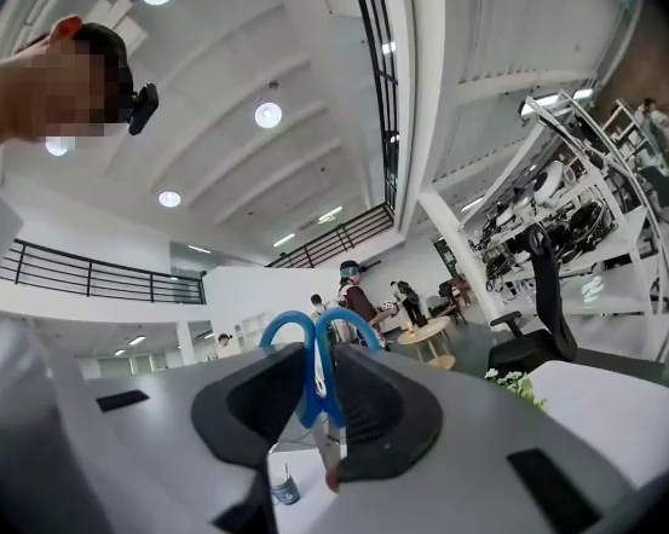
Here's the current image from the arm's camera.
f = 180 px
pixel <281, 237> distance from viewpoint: 28.4 ft
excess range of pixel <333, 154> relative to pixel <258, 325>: 6.1 ft
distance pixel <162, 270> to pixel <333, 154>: 21.0 ft
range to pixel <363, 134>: 14.4 ft
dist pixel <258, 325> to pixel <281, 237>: 18.7 ft
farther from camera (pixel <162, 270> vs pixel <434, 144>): pixel <162, 270>
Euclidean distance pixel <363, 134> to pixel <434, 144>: 11.9 ft
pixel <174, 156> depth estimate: 10.8 ft
